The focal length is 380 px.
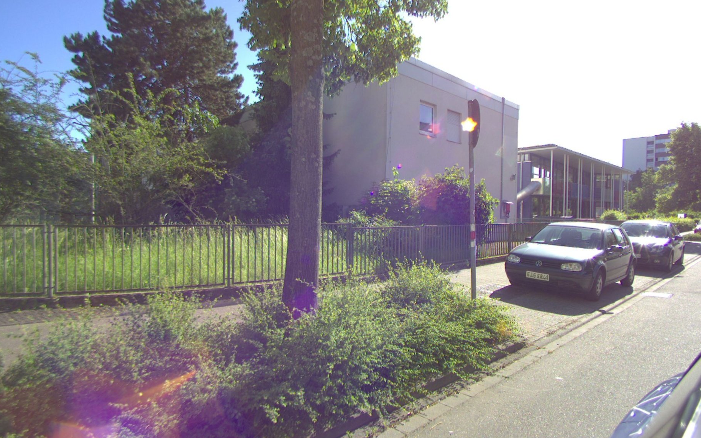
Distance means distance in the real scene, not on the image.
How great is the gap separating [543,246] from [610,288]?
80.3 inches

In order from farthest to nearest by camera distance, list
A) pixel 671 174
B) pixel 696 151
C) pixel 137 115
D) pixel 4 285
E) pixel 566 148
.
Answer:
pixel 566 148, pixel 671 174, pixel 696 151, pixel 137 115, pixel 4 285

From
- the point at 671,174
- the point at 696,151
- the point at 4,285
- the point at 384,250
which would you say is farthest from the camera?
the point at 671,174

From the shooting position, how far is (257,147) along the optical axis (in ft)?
49.2

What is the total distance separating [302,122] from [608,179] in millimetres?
48826

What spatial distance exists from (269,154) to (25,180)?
7.04 m

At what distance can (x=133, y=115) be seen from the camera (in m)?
6.94

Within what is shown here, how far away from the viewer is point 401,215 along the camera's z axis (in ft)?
44.3

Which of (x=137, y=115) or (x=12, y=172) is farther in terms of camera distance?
(x=12, y=172)

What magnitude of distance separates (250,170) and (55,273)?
8110 millimetres

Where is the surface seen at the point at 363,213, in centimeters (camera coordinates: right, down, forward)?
(41, -16, 1209)

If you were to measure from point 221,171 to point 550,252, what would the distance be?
705cm

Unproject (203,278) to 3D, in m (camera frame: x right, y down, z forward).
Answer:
(-2.62, 1.01, 6.69)

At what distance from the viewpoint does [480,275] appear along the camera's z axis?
371 inches

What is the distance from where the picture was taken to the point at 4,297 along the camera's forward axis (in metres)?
5.49

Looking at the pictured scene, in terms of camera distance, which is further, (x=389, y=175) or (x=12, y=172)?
(x=389, y=175)

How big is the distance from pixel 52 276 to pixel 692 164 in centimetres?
3501

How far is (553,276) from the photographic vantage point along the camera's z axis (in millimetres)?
7456

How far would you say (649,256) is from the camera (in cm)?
1155

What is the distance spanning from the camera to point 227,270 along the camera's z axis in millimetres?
6735

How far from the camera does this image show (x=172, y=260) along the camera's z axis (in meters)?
7.01

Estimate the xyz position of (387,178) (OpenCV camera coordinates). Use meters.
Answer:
(1.54, -1.63, 16.10)

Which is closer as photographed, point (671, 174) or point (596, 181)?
point (671, 174)
